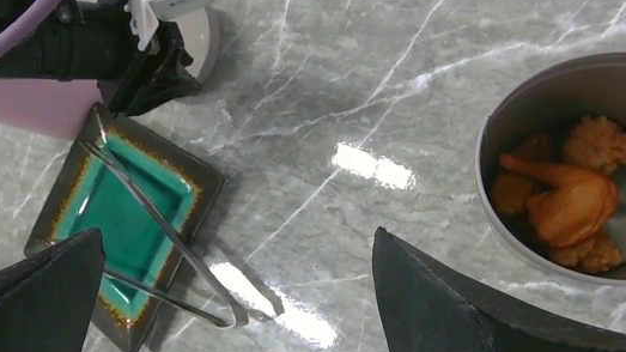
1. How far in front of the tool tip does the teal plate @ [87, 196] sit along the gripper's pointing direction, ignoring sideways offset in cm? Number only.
25.4
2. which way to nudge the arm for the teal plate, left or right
left
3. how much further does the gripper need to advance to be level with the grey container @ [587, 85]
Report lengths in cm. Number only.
11.4
